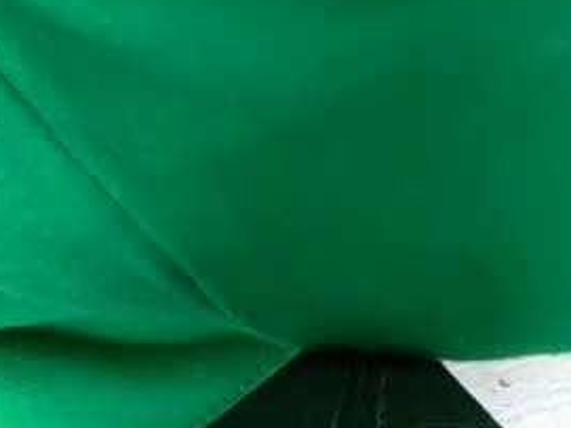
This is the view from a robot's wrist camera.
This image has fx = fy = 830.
The camera sees the green cloth at [426, 22] at a depth of 0.12 metres.
The depth of the point at [28, 243] is 0.13 metres.
Along the camera's viewing axis, the point at [218, 232] is 0.13 metres out.
